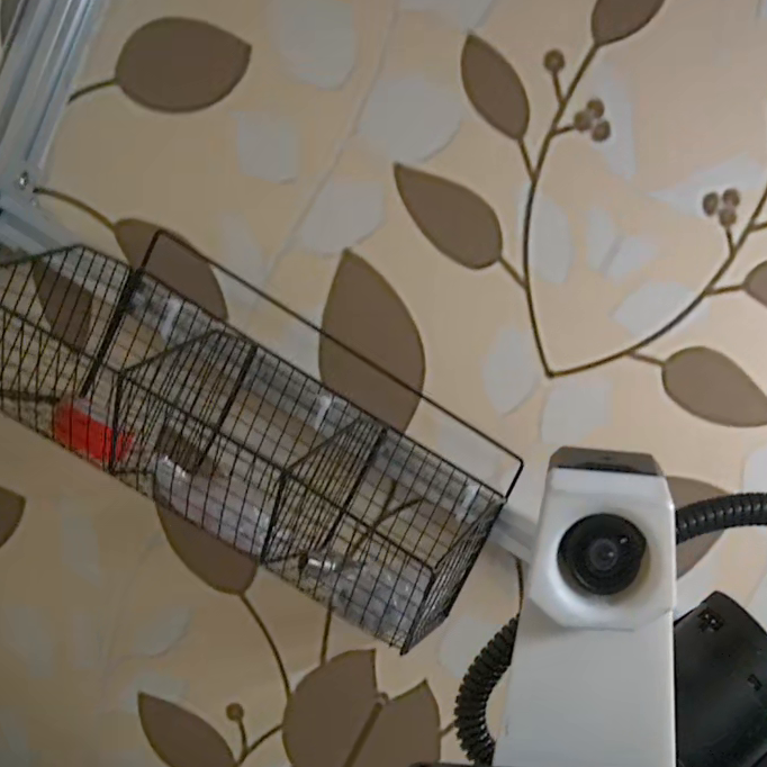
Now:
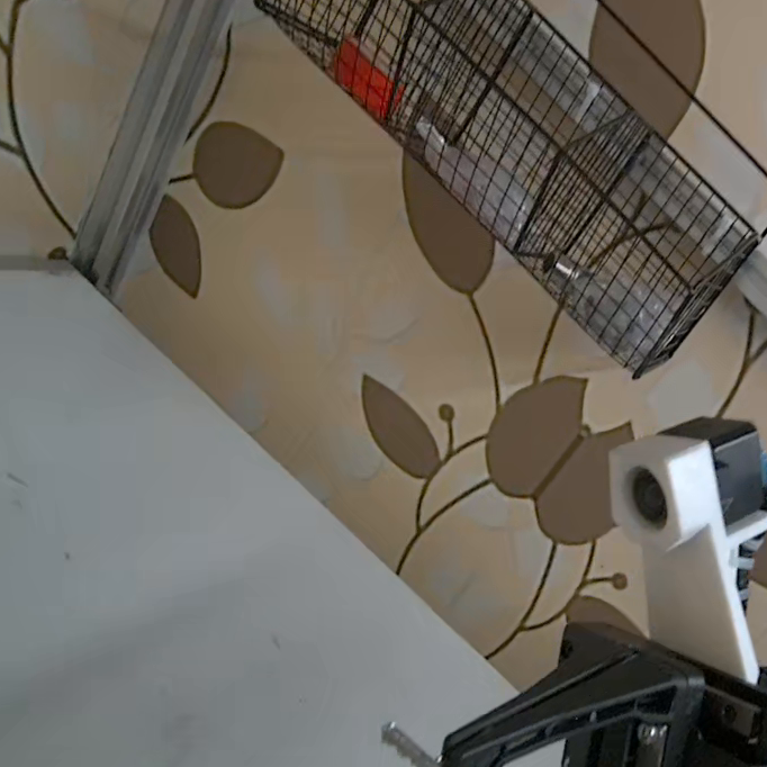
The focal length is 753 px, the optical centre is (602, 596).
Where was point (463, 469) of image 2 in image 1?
[263, 764]
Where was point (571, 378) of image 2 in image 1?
[359, 651]
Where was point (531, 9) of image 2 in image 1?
[254, 345]
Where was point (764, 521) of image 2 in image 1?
moved
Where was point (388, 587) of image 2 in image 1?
out of view
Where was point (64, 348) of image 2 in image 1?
out of view
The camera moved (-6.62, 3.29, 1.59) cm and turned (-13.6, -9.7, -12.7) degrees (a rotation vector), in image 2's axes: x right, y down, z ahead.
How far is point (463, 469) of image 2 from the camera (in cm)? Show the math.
Match in image 1: (263, 764)
Lens distortion: small, but non-square pixels can throw off triangulation
Depth by eye ≈ 76.4 cm
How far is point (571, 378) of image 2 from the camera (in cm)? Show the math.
Match in image 1: (359, 651)
Lens distortion: small, but non-square pixels can throw off triangulation
Depth by eye ≈ 70.8 cm
